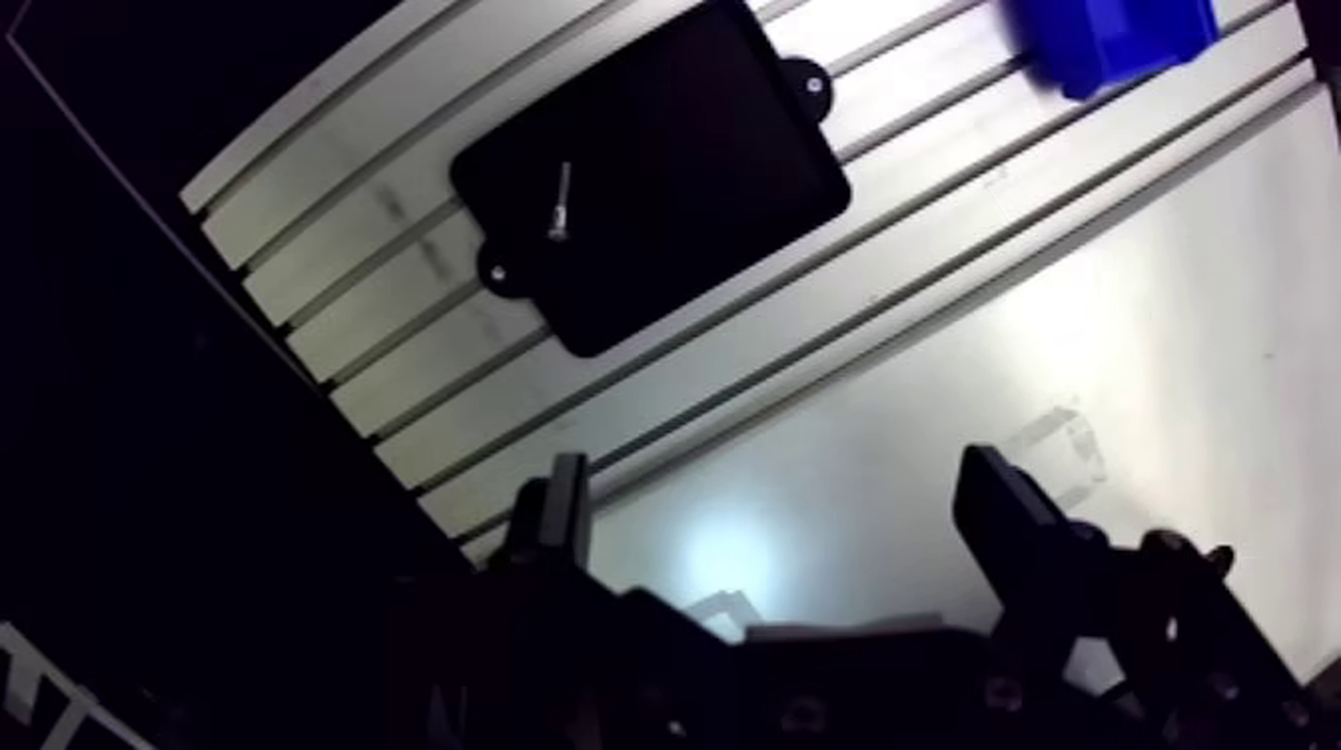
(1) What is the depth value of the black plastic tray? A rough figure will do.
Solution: About 438 mm.
